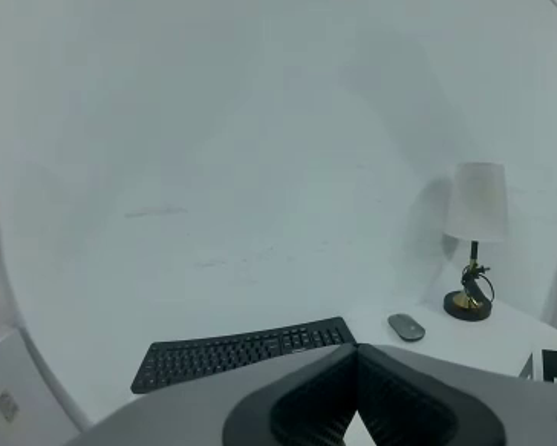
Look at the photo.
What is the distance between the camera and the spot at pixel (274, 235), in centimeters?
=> Around 48.2 cm.
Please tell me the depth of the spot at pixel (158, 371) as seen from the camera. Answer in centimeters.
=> It's roughly 41.1 cm from the lens.
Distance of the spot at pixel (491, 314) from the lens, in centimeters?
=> Roughly 38.8 cm.
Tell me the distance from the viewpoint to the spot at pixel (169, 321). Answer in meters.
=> That's 0.497 m.
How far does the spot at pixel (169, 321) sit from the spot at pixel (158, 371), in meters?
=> It comes to 0.111 m.
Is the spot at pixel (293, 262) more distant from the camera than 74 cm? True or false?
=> false
